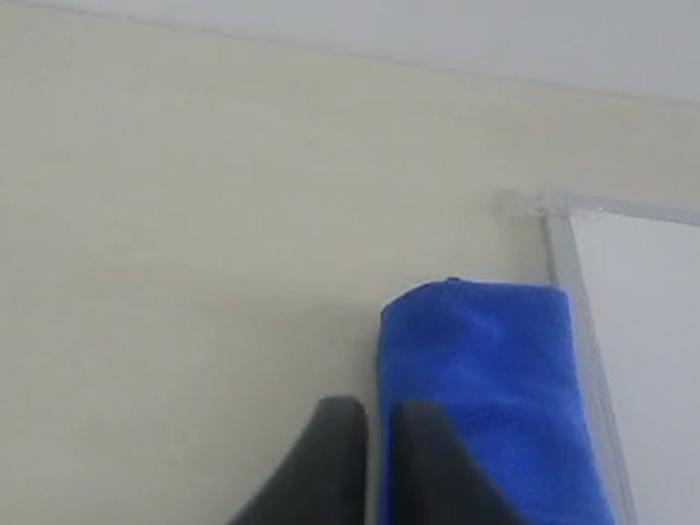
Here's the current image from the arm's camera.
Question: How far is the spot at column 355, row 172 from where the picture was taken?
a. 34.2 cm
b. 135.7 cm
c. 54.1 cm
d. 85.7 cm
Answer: c

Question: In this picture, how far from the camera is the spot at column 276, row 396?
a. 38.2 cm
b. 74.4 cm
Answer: a

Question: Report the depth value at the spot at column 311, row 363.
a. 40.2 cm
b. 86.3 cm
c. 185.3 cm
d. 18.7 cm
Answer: a

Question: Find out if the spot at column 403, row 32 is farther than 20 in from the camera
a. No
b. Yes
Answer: b

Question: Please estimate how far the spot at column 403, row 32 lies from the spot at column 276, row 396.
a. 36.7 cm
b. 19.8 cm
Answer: a

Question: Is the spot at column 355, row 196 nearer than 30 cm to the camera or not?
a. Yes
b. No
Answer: b

